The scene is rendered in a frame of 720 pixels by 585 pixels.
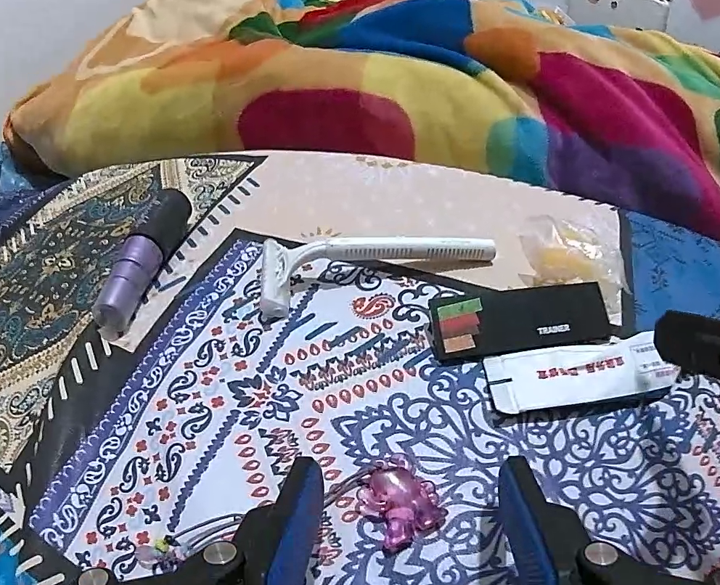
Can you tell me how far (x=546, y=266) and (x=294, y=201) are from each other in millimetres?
136

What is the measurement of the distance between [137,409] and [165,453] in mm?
25

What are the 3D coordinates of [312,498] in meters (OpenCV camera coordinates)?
(-0.013, 0.051, 0.103)

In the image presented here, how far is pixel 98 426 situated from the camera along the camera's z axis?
147 millimetres

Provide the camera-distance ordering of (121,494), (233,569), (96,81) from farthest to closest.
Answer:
(96,81), (121,494), (233,569)

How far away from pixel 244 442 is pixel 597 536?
12.0cm

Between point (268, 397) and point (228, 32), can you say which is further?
point (228, 32)

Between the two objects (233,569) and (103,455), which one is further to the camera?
(103,455)

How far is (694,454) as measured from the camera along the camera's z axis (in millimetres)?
122

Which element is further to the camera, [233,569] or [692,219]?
[692,219]

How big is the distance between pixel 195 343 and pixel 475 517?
125 millimetres

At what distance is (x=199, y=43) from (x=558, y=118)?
0.370m

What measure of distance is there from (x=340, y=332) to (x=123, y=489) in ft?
0.334

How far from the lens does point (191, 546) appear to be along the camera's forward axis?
115 millimetres

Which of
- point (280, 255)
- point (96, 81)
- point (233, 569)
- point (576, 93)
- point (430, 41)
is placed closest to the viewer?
point (233, 569)

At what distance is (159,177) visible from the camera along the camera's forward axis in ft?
0.947

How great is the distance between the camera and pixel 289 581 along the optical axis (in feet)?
0.251

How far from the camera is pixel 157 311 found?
0.188 meters

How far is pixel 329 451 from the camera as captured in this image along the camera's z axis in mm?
137

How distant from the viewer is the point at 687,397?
0.139 metres

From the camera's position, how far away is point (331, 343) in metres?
0.169

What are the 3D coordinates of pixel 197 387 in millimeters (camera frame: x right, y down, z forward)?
(-62, 34, 158)

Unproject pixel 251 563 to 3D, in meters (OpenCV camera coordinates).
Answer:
(-0.022, 0.051, 0.072)
